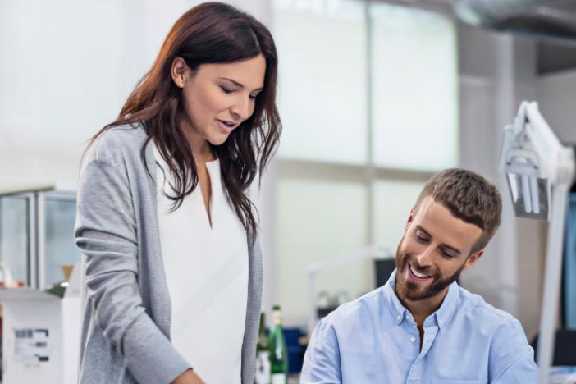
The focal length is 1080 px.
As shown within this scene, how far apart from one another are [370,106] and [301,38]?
2.18 ft

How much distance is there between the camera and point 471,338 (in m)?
1.97

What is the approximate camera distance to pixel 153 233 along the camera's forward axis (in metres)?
1.69

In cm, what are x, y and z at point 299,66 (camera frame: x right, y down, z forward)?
(8, -78, 676)

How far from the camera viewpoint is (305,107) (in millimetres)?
6778

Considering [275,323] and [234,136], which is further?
[275,323]

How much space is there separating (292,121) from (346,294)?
1.14 m

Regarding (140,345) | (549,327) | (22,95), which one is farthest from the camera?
(22,95)

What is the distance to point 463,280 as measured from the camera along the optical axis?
23.3 feet

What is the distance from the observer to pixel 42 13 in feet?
19.3

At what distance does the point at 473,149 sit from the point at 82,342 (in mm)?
6130

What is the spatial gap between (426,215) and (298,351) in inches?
150

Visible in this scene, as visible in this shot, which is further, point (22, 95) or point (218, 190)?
point (22, 95)

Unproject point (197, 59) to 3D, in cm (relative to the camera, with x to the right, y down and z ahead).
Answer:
(-15, -21, 177)

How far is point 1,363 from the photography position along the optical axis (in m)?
3.29

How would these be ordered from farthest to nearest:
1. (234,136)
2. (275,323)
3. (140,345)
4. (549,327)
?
(275,323) > (234,136) > (140,345) > (549,327)

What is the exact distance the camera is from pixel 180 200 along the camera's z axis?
174 centimetres

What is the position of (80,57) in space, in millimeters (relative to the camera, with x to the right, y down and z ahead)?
(-1131, -738, 6003)

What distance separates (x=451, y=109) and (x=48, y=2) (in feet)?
9.46

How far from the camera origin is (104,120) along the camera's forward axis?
6027 mm

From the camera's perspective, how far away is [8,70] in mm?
5794

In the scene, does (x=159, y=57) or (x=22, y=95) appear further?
(x=22, y=95)

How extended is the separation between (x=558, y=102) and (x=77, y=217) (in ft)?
21.6
